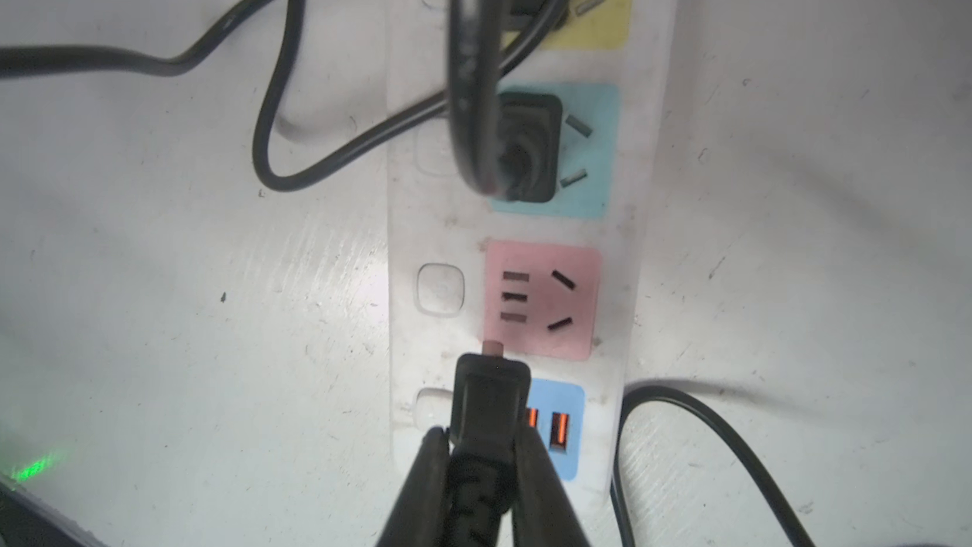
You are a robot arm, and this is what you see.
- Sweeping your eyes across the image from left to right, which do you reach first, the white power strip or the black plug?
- The black plug
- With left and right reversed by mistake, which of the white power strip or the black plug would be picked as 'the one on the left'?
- The white power strip
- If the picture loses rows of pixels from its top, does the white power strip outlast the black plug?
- No
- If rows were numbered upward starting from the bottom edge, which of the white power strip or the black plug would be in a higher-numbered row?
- The white power strip
